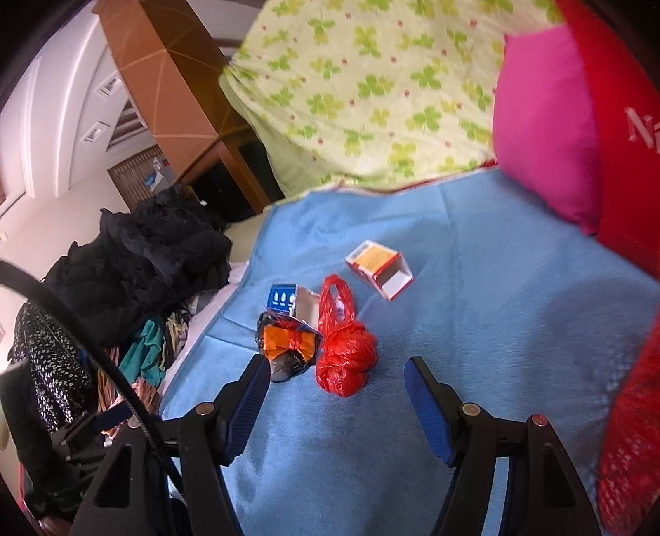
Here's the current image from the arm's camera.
[request] If I'm looking through this camera, how far away is point (253, 335)? Use metres. Leave out the unit.
[reply] 0.421
[request] hey which is further back, point (286, 332) or point (326, 366)
[reply] point (286, 332)
[request] Given point (189, 338) and point (407, 354), return the one farther from the camera.
[reply] point (189, 338)
[request] What is the distance between point (321, 391) and point (407, 354), measured point to point? Use metres. Leave out the unit.
[reply] 0.103
[request] Is point (352, 486) nearer to the point the photo was taken from than point (321, 391)? (Y/N)
[reply] Y
